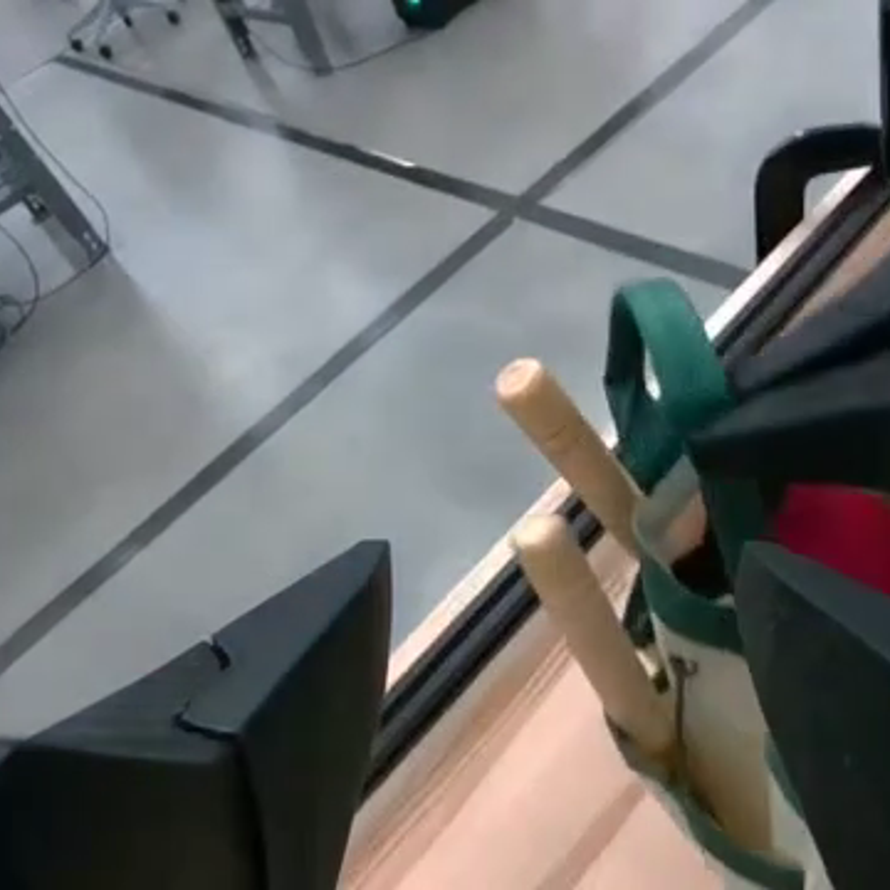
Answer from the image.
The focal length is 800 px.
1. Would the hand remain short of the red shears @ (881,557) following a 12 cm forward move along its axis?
No
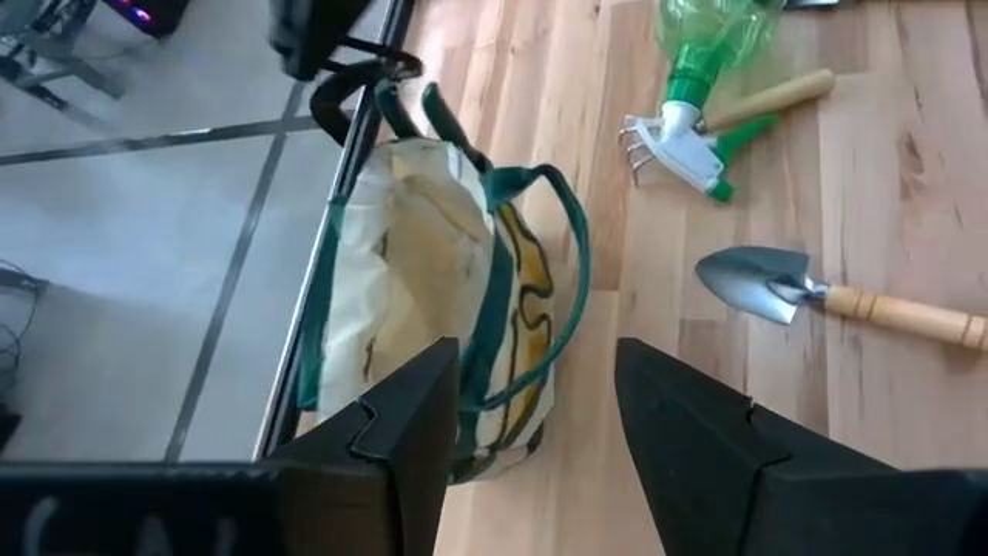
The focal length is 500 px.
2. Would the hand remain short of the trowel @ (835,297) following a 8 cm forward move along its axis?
Yes
